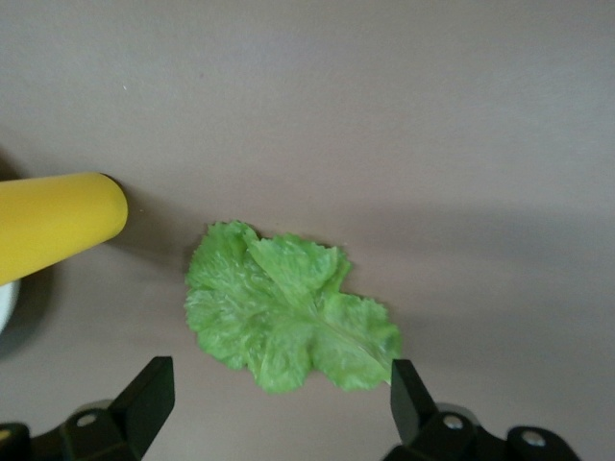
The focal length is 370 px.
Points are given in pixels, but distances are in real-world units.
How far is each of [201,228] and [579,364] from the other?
0.288 m

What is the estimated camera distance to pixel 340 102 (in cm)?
23.5

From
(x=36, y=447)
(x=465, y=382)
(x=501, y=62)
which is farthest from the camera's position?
(x=465, y=382)

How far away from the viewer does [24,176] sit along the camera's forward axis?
25.7cm

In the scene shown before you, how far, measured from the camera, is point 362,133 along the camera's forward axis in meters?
0.238

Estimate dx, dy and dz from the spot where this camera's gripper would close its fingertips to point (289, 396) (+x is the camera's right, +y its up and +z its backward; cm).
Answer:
(-0.5, -6.7, -12.2)

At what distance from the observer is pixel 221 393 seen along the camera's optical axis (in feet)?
0.945

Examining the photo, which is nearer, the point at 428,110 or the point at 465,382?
the point at 428,110

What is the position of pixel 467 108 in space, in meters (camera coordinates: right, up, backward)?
(0.099, 0.078, -0.231)

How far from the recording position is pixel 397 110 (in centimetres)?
23.4

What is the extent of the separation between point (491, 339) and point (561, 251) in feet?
0.253

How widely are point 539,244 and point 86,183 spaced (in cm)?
29.4

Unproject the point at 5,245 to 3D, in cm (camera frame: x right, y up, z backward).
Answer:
(-13.0, -0.6, -15.7)

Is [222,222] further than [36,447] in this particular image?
Yes

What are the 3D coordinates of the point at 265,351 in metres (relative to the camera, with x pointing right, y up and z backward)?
(-0.031, -0.084, -0.260)

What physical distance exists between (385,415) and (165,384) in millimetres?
199

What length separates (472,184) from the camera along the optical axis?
0.793 feet

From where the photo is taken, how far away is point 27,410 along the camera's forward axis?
0.302 metres

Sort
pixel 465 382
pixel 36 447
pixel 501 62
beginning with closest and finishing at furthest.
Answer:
pixel 36 447
pixel 501 62
pixel 465 382

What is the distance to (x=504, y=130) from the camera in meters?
0.233

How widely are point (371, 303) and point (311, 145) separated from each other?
0.375ft

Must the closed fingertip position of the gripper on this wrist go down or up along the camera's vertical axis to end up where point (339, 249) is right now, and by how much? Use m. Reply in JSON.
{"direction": "up", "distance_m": 0.048}

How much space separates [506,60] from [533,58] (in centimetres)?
1.6

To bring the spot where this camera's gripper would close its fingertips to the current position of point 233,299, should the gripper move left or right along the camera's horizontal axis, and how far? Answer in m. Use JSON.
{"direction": "left", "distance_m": 0.043}

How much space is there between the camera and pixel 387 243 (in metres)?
0.253

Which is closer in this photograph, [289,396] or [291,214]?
[291,214]

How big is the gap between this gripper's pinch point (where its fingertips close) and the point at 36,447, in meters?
0.090
